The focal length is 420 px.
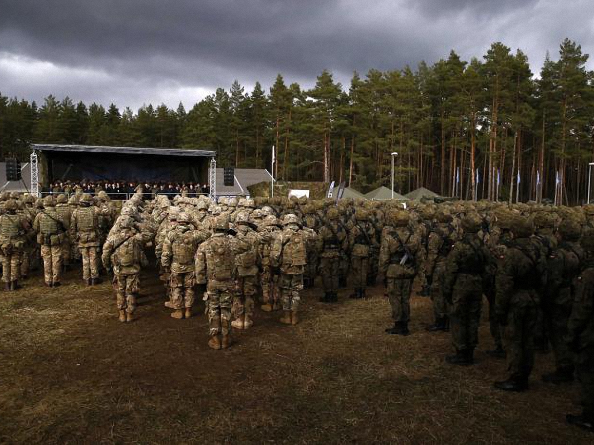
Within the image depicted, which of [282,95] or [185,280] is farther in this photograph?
[282,95]

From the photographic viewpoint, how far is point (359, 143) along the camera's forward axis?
47.2 meters

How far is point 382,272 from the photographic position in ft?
30.2

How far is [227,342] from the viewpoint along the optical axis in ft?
25.9

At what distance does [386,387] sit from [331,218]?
584cm

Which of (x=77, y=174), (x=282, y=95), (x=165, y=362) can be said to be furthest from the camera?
(x=282, y=95)

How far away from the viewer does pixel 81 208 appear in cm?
1230

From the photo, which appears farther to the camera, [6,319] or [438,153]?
[438,153]

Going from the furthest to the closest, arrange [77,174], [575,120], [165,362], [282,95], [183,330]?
[282,95] → [575,120] → [77,174] → [183,330] → [165,362]

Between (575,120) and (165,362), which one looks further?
(575,120)

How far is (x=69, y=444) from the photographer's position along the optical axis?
487 cm

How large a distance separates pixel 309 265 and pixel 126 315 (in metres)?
5.35

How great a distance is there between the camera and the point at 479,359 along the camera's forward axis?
24.5ft

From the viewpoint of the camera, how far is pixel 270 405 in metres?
5.78

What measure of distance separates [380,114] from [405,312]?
43364 mm

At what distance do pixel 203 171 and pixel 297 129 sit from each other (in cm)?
1891

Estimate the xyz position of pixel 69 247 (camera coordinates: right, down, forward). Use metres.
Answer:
(-7.97, 0.89, 14.98)

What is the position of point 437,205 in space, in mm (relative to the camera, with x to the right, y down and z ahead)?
(5294, -641, 15785)

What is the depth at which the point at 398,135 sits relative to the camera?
44242 millimetres

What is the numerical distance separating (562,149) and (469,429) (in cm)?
4392

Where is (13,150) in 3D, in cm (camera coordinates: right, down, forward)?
(-4043, -1028, 6100)

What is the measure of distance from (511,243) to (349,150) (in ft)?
156

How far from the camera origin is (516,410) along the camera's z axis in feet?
18.5
